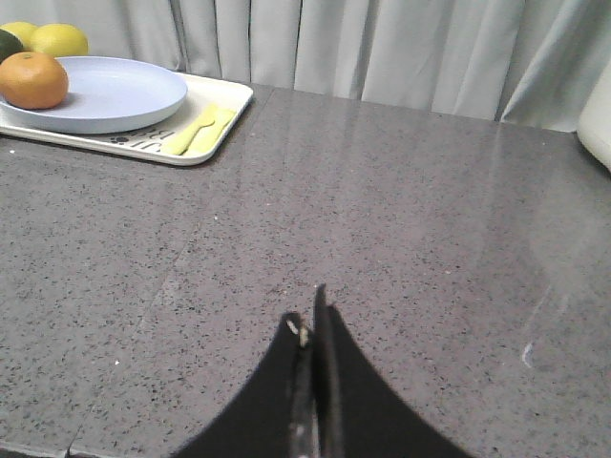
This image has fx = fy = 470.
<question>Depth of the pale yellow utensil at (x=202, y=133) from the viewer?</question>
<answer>22.5in.</answer>
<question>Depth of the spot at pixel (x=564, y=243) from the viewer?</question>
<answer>18.5in.</answer>
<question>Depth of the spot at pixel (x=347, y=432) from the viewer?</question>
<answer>2.6in.</answer>
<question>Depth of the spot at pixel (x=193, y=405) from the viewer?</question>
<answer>10.8in.</answer>
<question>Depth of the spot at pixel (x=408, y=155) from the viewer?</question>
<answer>23.8in.</answer>
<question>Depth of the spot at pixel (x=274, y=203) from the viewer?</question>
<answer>18.4in.</answer>
